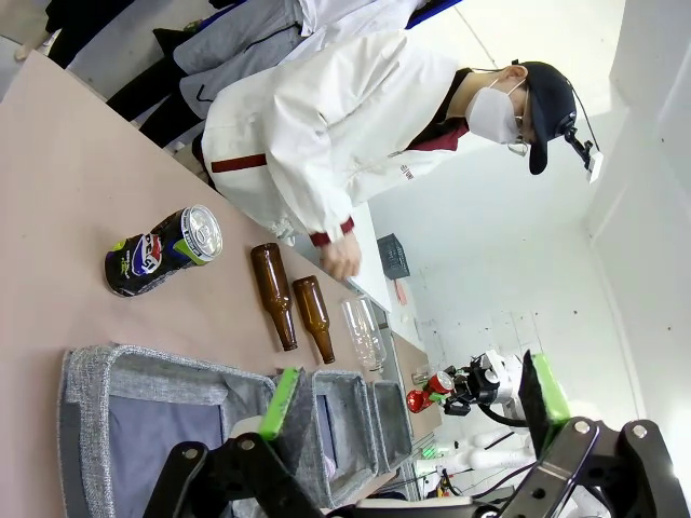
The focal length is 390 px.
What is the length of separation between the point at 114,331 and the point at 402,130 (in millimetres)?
650

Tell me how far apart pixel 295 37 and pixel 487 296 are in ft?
9.639

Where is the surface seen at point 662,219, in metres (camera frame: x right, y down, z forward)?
(1.940, -0.278, 1.823)

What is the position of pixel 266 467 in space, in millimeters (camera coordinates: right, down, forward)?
(-20, 52, 89)

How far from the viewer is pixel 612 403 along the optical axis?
105.42 inches

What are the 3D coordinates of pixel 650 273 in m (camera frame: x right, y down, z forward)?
(2.147, 0.061, 2.162)

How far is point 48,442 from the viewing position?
0.781ft

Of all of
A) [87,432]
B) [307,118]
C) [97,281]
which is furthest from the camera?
[307,118]

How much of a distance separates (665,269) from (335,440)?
8.011ft

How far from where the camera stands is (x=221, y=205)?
646 mm

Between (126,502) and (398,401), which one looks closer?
(126,502)

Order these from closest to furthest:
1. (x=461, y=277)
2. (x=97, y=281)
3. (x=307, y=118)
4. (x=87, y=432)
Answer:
(x=87, y=432), (x=97, y=281), (x=307, y=118), (x=461, y=277)

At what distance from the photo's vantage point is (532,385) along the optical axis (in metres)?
0.121

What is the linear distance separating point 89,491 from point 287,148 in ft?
2.004

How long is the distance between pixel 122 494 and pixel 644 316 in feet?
10.846

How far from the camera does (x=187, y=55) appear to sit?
1.073 meters

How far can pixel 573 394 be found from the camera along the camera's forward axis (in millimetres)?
2848

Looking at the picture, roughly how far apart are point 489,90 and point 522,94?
0.222 ft

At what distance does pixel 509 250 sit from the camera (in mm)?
3435

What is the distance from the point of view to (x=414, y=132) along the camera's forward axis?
30.55 inches

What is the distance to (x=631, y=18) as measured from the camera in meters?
1.281

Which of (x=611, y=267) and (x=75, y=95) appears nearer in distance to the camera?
(x=75, y=95)

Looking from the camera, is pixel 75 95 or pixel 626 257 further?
pixel 626 257
